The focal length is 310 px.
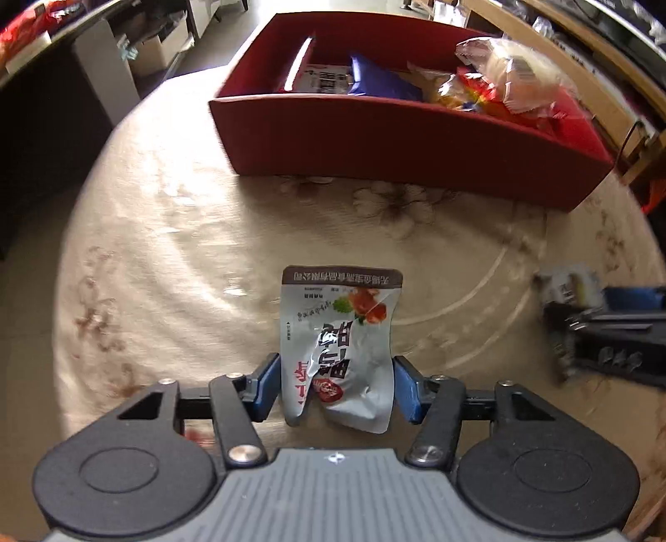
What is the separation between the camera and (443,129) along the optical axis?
153 mm

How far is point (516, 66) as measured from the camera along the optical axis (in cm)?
14.2

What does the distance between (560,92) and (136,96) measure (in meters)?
0.600

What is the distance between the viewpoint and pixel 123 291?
0.174 meters

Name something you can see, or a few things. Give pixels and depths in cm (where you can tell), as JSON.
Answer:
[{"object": "silver snack pouch", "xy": [339, 338], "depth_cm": 14.6}, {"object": "dark desk", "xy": [42, 84]}]

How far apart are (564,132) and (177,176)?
32.9 centimetres

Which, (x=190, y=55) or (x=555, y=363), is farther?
(x=190, y=55)

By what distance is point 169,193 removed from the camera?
8.01 inches

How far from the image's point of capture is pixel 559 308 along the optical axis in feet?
0.505

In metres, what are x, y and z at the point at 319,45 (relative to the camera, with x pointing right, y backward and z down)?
(-0.017, -0.241, -0.245)

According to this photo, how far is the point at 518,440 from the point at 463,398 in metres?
0.031

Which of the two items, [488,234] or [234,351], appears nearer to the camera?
[234,351]

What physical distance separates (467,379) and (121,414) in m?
0.165

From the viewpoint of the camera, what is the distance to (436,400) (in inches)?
3.45

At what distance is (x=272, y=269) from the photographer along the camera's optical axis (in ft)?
0.596

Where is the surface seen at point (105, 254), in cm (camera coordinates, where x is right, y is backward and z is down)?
(-17.4, -18.4, -2.7)

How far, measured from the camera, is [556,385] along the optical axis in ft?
0.516

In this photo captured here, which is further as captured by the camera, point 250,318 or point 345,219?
point 345,219
